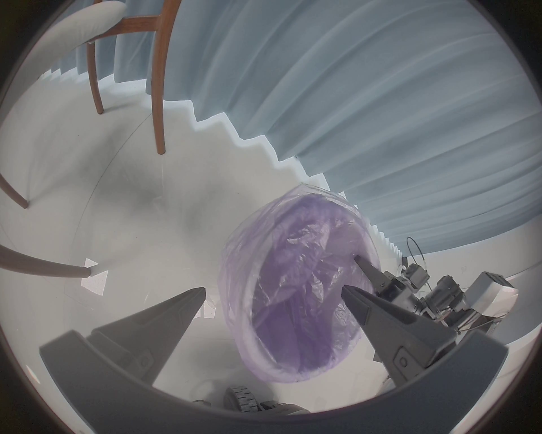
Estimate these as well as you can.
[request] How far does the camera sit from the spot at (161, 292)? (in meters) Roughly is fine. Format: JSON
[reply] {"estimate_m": 0.31}
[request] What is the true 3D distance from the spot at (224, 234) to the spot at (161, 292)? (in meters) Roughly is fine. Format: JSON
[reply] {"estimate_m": 0.25}
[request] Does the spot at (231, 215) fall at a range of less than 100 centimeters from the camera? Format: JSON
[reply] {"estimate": true}
